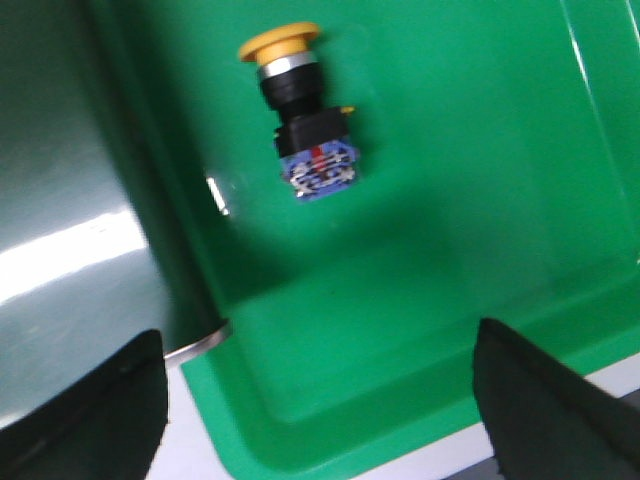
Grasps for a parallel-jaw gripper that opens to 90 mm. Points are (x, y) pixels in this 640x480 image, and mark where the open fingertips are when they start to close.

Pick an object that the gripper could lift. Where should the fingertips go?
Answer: [[248, 137], [367, 99]]

